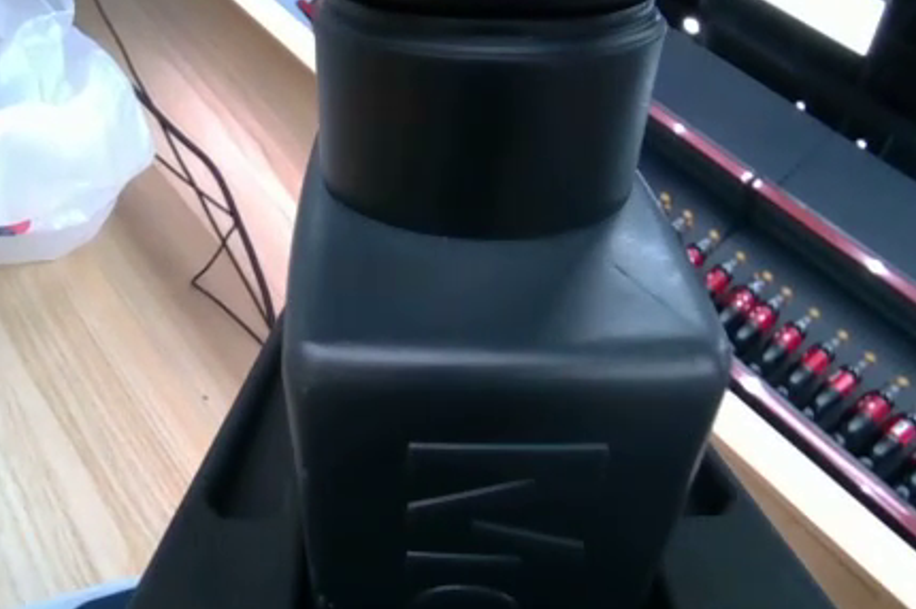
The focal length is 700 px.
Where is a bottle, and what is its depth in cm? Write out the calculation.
Location: (802, 382)
Edges: (789, 397), (844, 330)
Size in pixels = sqrt((844 - 789)^2 + (397 - 330)^2) = 87 px
True size ≈ 23.4 cm
Depth = focal length * true size / size in pixels = 700 * 23.4 / 87 = 188.3 cm
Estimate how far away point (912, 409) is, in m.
1.682
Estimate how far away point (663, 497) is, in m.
0.062
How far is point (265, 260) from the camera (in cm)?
57.1
